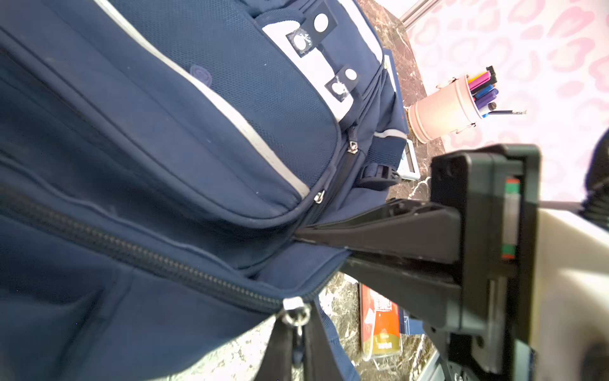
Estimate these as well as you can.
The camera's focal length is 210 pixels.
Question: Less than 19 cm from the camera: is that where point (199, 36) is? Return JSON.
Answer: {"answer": true}

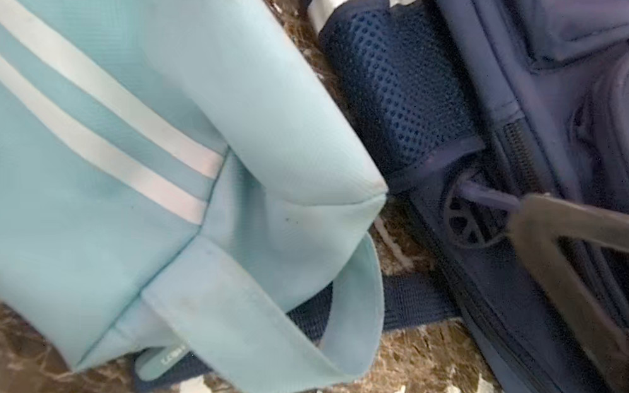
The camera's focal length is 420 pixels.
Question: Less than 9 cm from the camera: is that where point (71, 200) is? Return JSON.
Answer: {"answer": false}

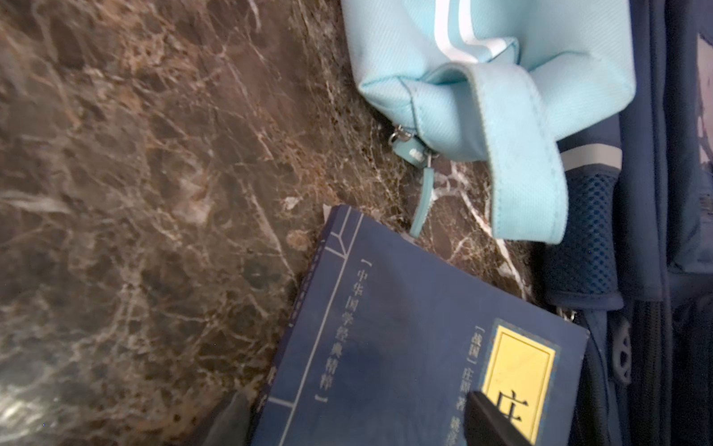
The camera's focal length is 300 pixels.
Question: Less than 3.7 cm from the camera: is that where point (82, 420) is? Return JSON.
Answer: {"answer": false}

